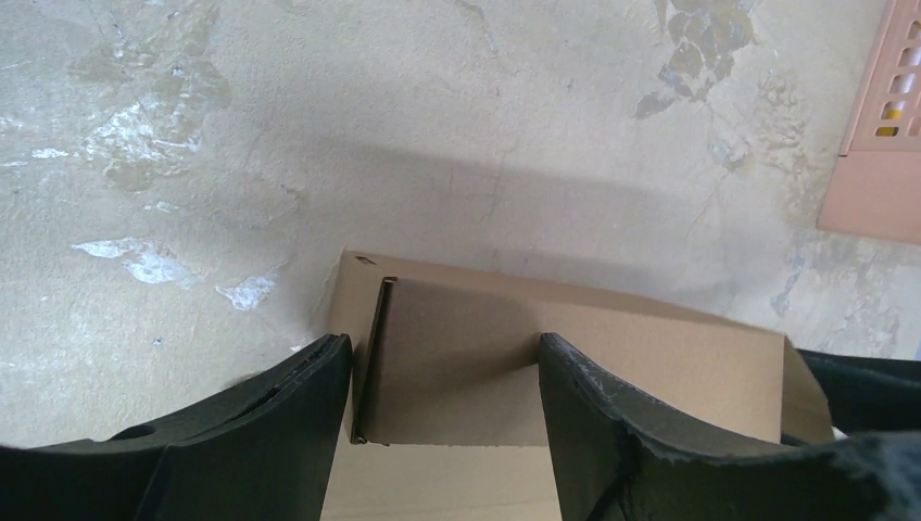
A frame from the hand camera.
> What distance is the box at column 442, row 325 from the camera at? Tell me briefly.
Somewhere near 141 millimeters.
